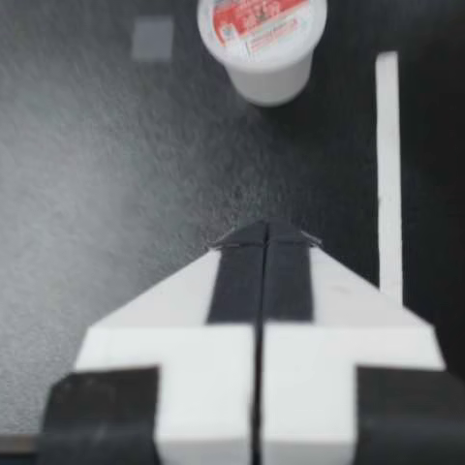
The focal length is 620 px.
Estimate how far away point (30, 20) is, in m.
0.292
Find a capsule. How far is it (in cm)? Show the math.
Position in the image: (263, 38)
Endpoints: (208, 53), (313, 53)
Apparent span = 313 - 208 = 105 px
Actual span ≈ 4.0 cm
Distance = focal length × actual span / apparent span = 620 × 4.0 / 105 = 23.6 cm
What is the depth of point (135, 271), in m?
0.258
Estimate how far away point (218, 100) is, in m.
0.273
